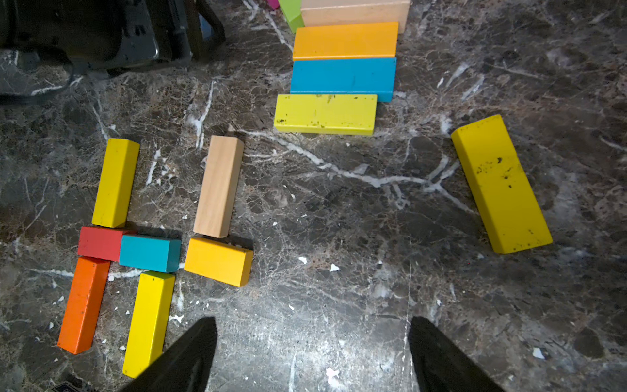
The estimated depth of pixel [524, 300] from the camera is 15.9 cm.
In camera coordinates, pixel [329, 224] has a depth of 19.5 cm.
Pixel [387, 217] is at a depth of 18.4 cm.
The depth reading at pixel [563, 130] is 16.4 cm.
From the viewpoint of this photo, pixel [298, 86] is 20.2 cm away.
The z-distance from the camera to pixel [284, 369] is 19.0 cm.
